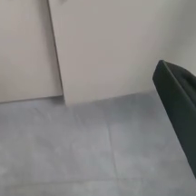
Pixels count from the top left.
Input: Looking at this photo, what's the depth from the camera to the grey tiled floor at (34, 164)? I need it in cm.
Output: 90.0 centimetres.
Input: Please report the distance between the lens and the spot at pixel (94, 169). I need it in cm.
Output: 90.5 centimetres.
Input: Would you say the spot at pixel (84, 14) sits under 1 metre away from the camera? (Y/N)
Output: Y.
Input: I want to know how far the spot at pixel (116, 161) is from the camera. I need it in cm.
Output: 91.9 centimetres.
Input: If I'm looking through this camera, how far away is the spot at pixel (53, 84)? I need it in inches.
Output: 32.6 inches.
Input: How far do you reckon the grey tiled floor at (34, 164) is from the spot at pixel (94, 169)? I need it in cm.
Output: 18.1 centimetres.
